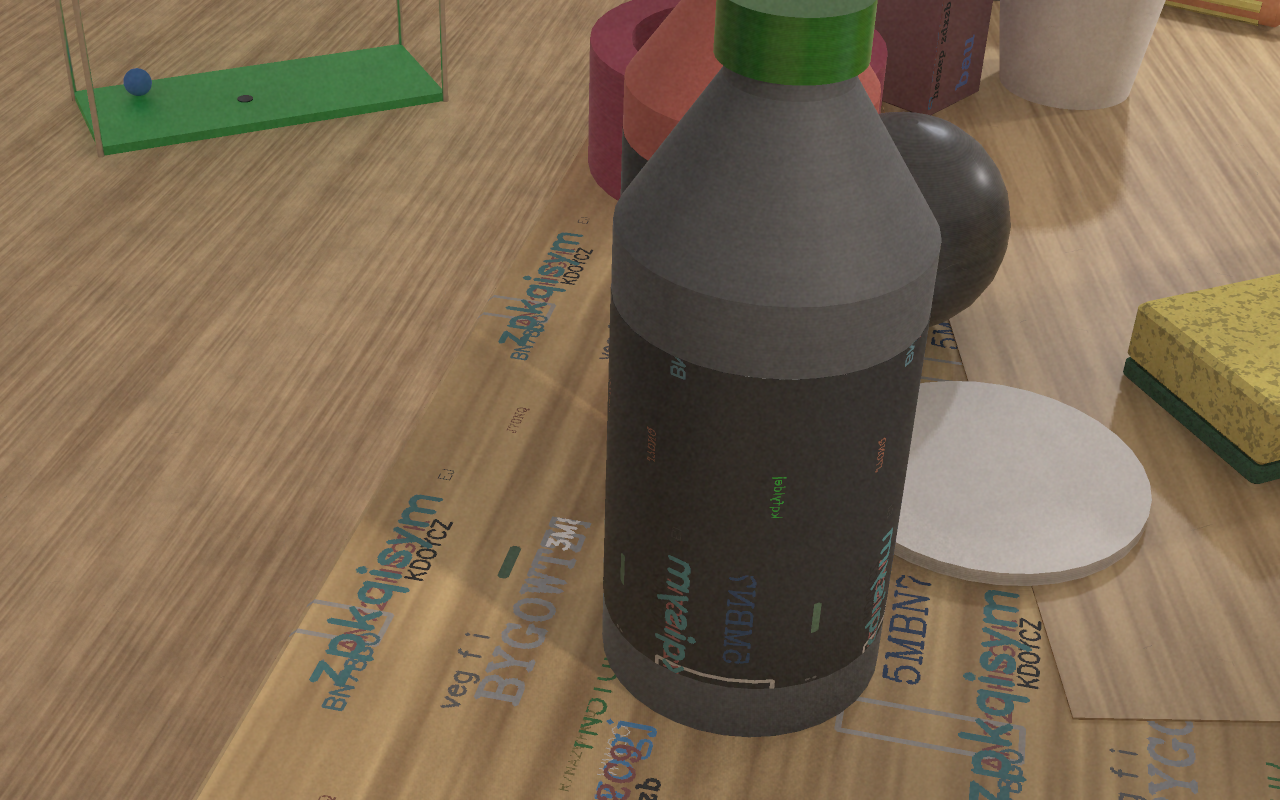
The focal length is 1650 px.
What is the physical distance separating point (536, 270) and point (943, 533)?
0.585 feet

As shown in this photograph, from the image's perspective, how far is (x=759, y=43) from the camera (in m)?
0.300

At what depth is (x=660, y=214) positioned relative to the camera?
12.53 inches

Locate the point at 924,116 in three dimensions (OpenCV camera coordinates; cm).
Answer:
(8.5, -8.4, 49.2)

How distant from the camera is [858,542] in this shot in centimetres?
34.8

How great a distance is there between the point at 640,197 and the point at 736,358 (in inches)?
1.51

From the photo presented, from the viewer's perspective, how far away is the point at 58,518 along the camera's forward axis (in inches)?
63.84

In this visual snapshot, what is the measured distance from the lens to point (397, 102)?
2.429 m

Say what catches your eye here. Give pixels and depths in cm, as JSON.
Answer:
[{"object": "coaster", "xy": [1016, 488], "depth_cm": 44.4}]

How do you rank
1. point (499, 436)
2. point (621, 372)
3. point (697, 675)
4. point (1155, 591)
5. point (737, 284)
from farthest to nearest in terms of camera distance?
point (499, 436), point (1155, 591), point (697, 675), point (621, 372), point (737, 284)

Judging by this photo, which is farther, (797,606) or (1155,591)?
(1155,591)

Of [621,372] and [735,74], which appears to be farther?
[621,372]

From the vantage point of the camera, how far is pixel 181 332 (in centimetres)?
190.9

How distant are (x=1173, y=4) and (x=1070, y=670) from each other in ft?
1.504

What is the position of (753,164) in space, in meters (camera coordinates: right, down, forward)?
(0.021, -0.044, 0.308)

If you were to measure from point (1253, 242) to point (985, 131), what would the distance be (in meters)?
0.115

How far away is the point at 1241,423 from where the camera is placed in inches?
17.84

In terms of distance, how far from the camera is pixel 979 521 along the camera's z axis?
431 millimetres
